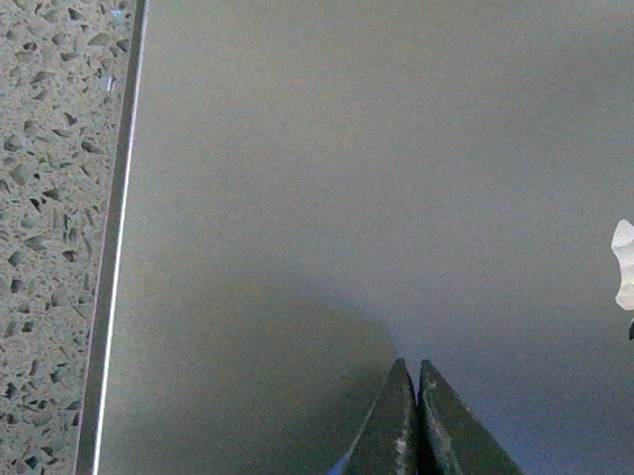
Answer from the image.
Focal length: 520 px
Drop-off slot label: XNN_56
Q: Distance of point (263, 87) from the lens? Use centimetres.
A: 9.8 centimeters
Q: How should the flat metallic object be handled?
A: Gently, without scratching or pressing hard
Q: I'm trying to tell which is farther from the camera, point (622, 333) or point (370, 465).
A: point (622, 333)
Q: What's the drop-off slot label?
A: XNN_56
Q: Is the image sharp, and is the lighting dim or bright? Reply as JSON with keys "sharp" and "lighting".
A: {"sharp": false, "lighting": "dim"}
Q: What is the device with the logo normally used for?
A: Computing, such as work or browsing
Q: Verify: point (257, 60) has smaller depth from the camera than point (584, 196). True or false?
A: true
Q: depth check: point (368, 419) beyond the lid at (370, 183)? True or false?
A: false
